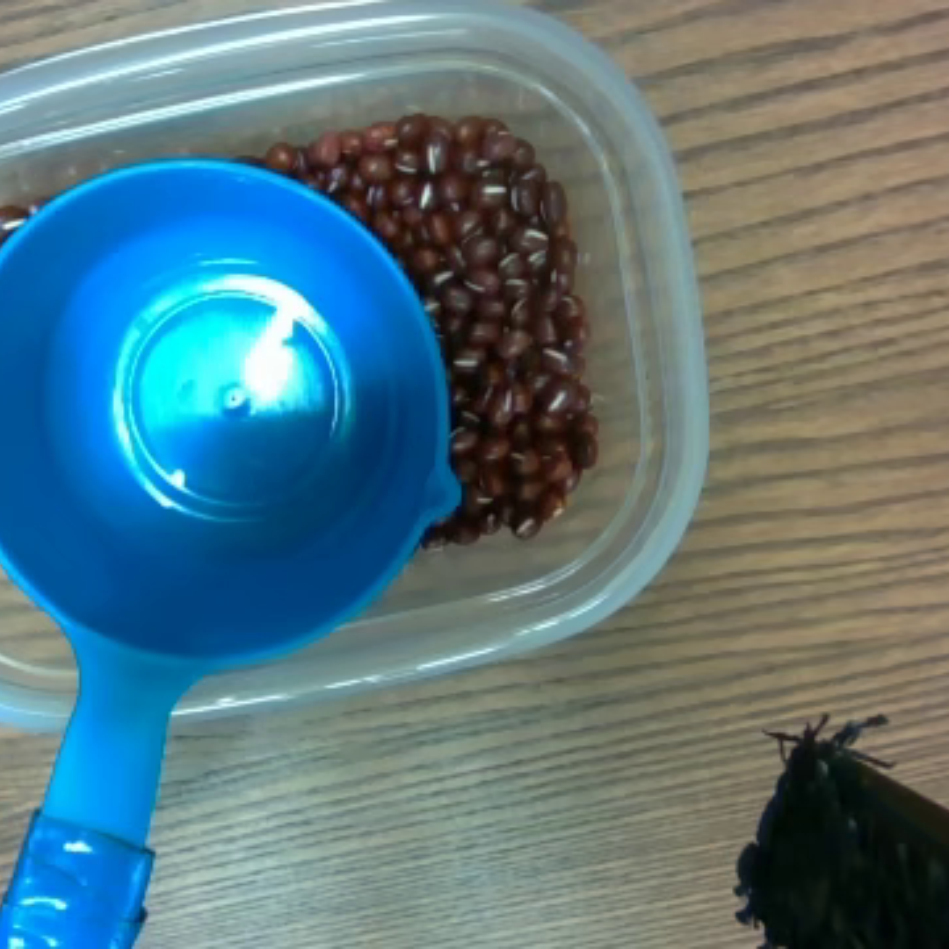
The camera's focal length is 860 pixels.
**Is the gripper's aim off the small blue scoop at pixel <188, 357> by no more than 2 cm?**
no

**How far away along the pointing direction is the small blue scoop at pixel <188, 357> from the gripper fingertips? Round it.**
10 cm

